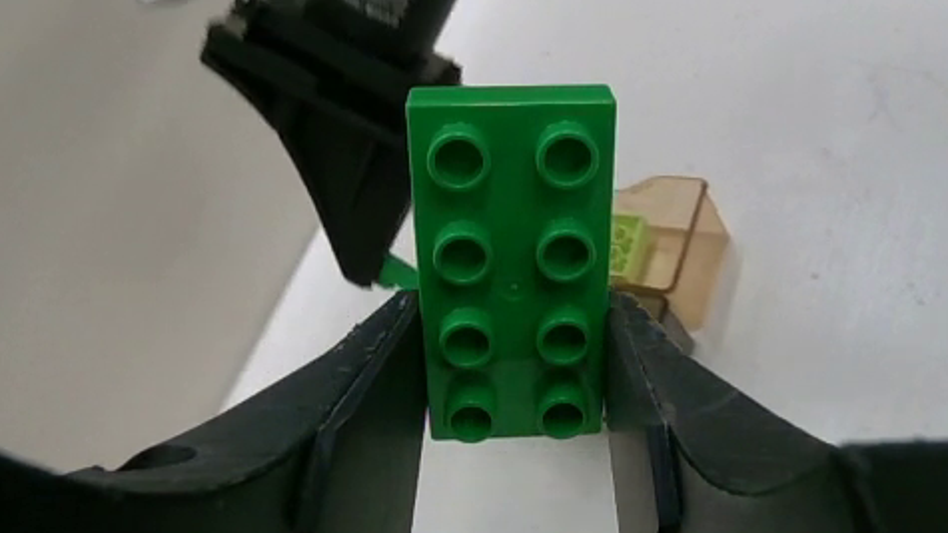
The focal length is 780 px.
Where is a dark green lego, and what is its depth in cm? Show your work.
Location: (509, 162)
Opposite edges: (420, 264), (609, 261)
Span in pixels = sqrt((609 - 420)^2 + (264 - 261)^2) = 189 px
Actual span ≈ 3.0 cm
Depth = focal length * actual span / span in pixels = 780 * 3.0 / 189 = 12.4 cm
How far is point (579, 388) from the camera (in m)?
0.14
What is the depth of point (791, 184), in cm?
53.2
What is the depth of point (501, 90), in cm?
12.0
